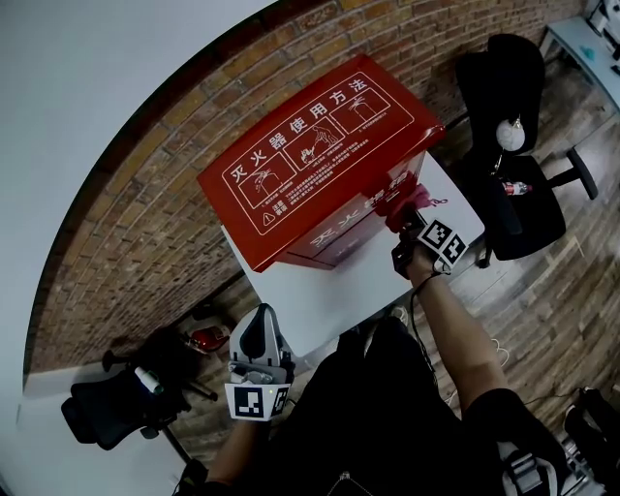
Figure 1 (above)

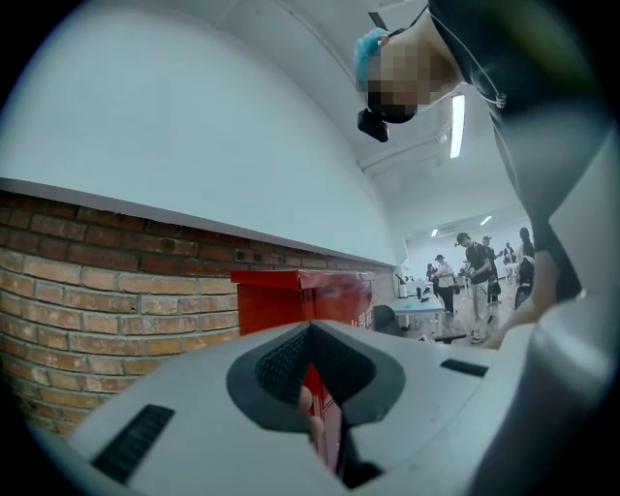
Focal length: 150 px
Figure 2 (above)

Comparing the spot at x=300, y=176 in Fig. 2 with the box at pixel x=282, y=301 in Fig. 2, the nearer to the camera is the box at pixel x=282, y=301 in Fig. 2.
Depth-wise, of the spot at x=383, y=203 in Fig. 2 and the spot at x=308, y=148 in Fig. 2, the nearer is the spot at x=308, y=148 in Fig. 2.
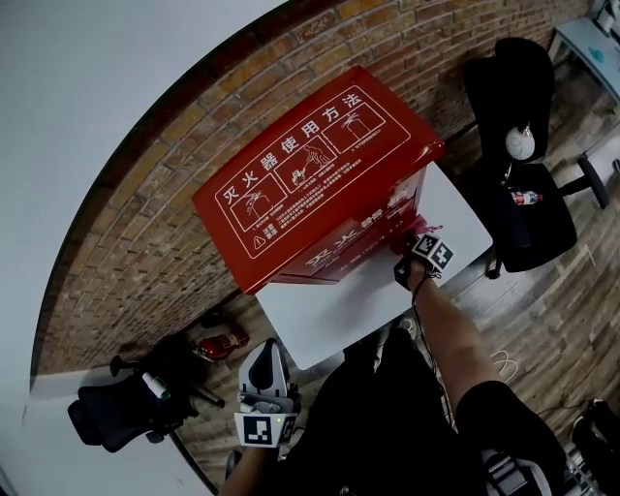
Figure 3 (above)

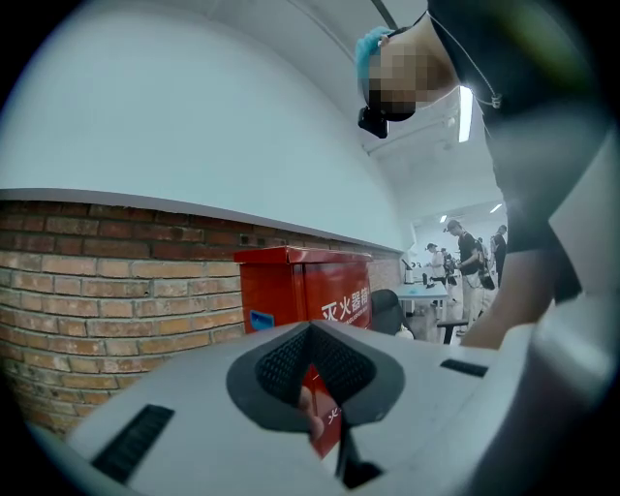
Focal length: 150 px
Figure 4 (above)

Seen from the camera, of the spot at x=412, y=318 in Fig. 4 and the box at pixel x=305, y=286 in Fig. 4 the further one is the spot at x=412, y=318 in Fig. 4.
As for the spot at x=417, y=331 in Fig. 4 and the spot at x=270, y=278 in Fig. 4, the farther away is the spot at x=417, y=331 in Fig. 4.
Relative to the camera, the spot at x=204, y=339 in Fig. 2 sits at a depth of 349 millimetres.
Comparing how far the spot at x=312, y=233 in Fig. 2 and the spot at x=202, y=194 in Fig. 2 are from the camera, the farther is the spot at x=312, y=233 in Fig. 2.
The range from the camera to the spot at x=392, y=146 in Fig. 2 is 1466 millimetres.
